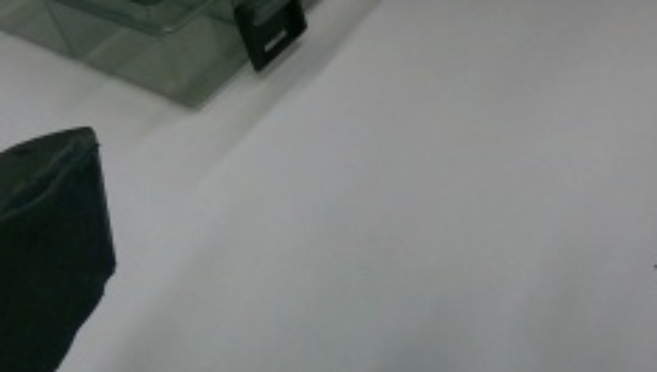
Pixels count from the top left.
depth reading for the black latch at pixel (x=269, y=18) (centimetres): 20.7
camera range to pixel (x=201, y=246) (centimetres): 17.0
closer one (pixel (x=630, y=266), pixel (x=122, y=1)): pixel (x=630, y=266)
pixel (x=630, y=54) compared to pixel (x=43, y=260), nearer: pixel (x=43, y=260)
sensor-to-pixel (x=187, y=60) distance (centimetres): 19.8
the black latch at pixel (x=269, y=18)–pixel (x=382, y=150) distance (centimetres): 6.2
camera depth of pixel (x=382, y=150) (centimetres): 18.6
